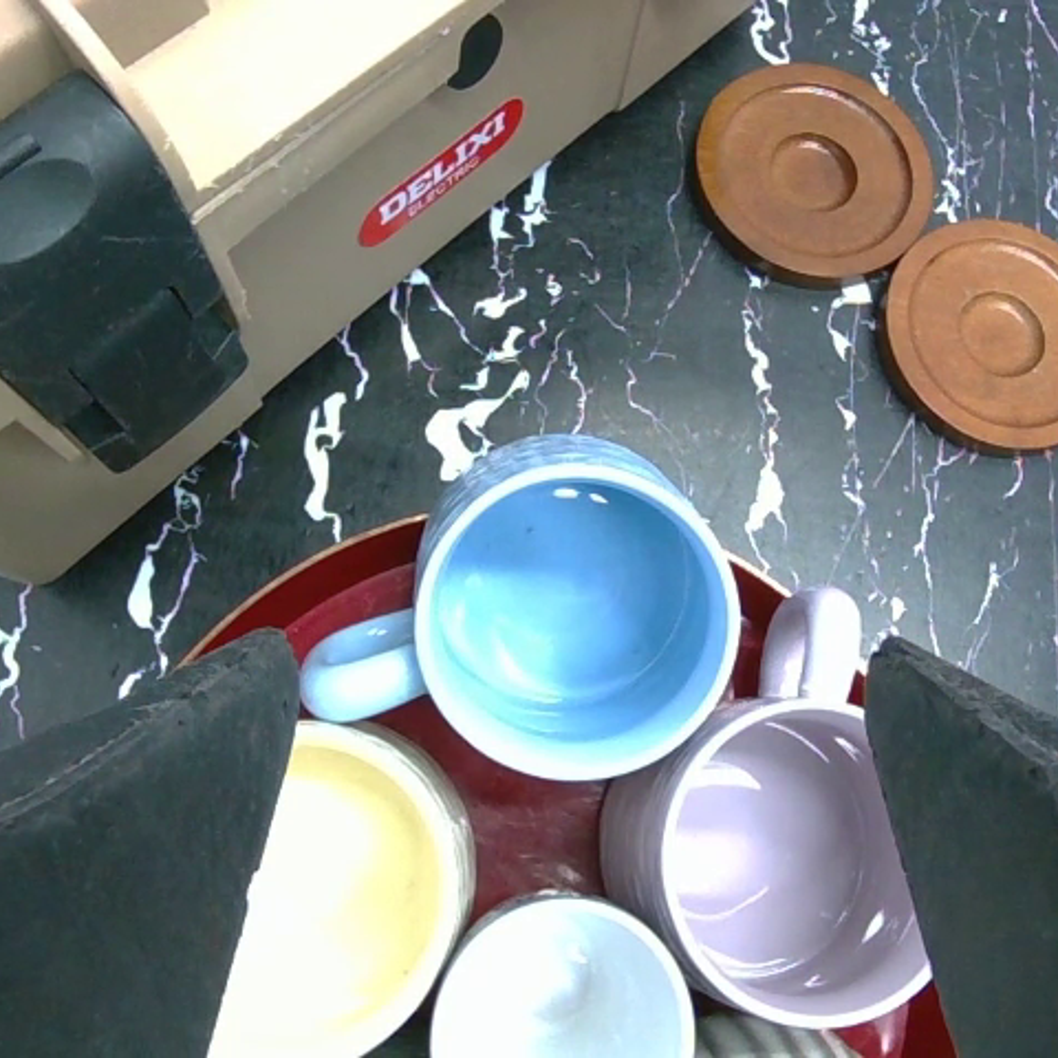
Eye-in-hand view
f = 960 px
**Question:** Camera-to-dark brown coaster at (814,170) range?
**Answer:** The z-distance from the camera to the dark brown coaster at (814,170) is 426 millimeters.

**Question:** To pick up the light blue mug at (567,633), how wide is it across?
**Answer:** The light blue mug at (567,633) is approximately 91 millimeters in width.

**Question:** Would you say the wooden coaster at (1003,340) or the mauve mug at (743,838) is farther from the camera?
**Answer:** Between the wooden coaster at (1003,340) and the mauve mug at (743,838), the one lying at greater depth is the wooden coaster.

